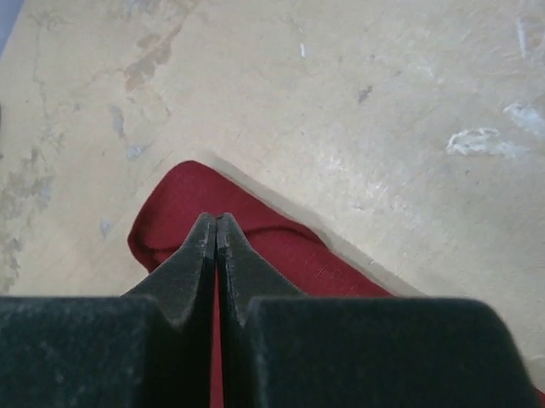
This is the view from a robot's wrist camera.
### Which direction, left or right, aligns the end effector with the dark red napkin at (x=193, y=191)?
left

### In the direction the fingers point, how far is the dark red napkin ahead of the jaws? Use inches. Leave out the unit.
3.2

